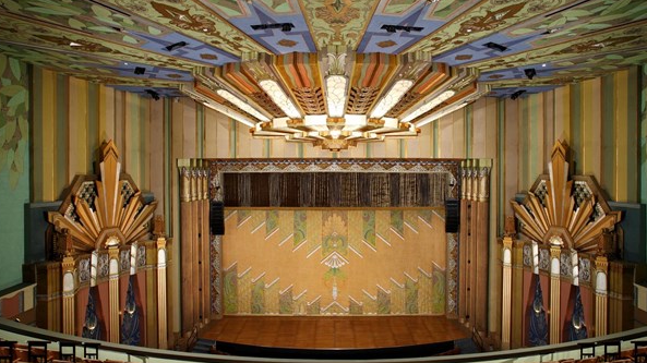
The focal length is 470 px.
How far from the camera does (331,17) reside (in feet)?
17.2

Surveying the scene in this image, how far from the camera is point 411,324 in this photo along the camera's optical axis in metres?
14.3

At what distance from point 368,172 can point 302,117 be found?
5.95 metres

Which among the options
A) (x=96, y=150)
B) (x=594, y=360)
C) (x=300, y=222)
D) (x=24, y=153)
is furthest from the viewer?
(x=300, y=222)

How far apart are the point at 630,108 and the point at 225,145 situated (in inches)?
376

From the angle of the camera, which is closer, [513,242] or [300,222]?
[513,242]

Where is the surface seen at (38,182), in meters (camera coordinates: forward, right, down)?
(8.90, -5.33, 0.02)

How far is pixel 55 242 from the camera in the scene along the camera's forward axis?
9.13 metres

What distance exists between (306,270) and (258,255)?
1.60m

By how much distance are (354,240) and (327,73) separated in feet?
30.5

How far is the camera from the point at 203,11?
525 cm

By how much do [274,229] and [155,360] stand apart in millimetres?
8062

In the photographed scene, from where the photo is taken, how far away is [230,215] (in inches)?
587

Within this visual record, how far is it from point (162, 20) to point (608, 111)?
8.50 m

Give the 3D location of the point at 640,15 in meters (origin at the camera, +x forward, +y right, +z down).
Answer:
(5.55, 3.79, -1.98)

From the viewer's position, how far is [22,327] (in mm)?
6821

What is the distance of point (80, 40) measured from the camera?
22.1ft

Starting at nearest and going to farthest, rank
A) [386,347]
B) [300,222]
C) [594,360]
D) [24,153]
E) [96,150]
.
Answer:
[594,360] < [24,153] < [96,150] < [386,347] < [300,222]

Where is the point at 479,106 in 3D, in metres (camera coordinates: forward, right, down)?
(12.79, 4.27, -2.06)

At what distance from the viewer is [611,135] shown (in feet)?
30.3

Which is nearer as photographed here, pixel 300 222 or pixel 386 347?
pixel 386 347

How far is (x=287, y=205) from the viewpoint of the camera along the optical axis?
14574 mm

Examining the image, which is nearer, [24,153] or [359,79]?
[359,79]
